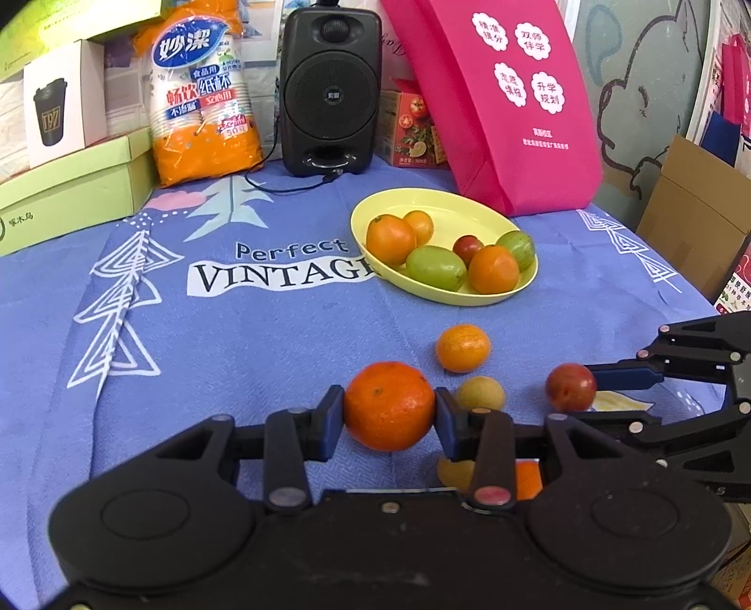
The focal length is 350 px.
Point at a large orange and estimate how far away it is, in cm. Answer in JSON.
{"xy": [389, 401], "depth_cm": 13.3}
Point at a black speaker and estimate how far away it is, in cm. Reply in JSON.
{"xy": [329, 77], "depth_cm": 35.0}
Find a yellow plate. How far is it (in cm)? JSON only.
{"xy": [457, 217], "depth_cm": 38.9}
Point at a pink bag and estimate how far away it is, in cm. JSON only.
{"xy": [496, 68], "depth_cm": 38.0}
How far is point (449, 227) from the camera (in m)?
0.369
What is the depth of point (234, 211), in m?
0.330
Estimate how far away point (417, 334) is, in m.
0.243
